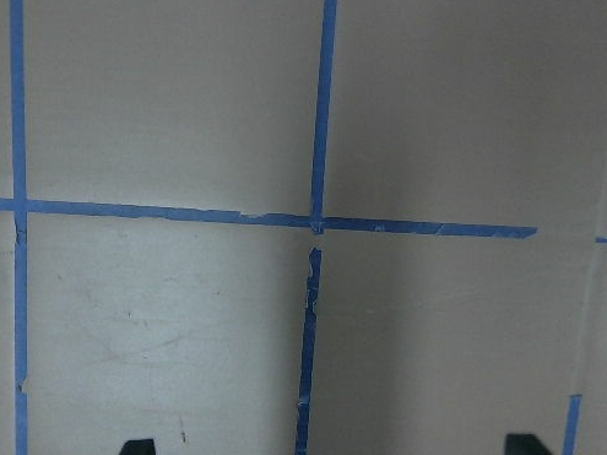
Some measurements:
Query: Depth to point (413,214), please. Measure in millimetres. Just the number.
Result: 478
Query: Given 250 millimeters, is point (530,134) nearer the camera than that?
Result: no
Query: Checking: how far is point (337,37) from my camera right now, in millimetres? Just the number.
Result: 456
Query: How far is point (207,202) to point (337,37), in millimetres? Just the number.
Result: 168
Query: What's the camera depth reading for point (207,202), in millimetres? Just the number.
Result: 464
